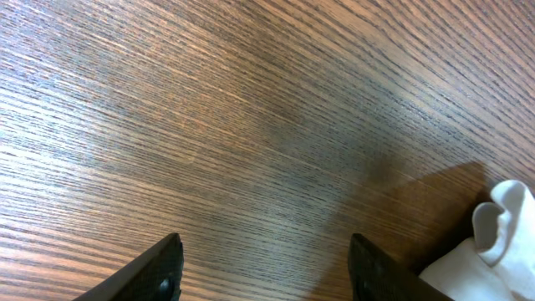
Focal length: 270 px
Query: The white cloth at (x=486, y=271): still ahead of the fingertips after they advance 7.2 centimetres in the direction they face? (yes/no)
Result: No.
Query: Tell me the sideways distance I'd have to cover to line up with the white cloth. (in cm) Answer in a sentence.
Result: It comes to 13 centimetres right.
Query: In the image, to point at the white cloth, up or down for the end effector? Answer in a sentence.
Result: I'd say down.
